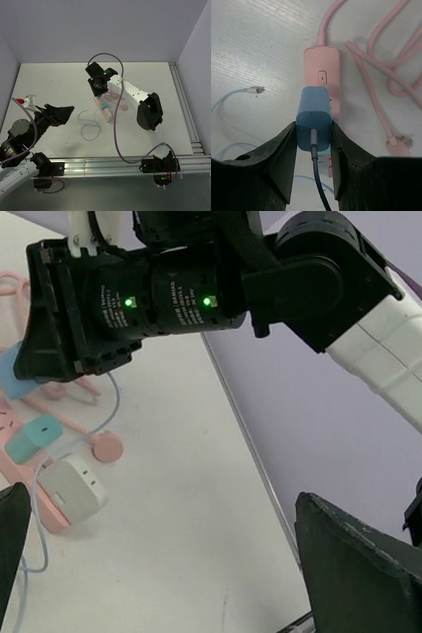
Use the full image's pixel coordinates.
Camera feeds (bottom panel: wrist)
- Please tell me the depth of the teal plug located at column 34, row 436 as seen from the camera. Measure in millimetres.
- approx. 444 millimetres
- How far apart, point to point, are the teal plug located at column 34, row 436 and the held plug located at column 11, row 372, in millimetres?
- approx. 66 millimetres
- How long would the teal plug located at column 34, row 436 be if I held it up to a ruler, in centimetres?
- approx. 5.9 centimetres
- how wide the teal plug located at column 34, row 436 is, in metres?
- approx. 0.028 metres
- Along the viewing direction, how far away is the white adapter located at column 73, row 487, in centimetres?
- approx. 45.0 centimetres
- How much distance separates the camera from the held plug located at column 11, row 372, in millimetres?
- approx. 414 millimetres
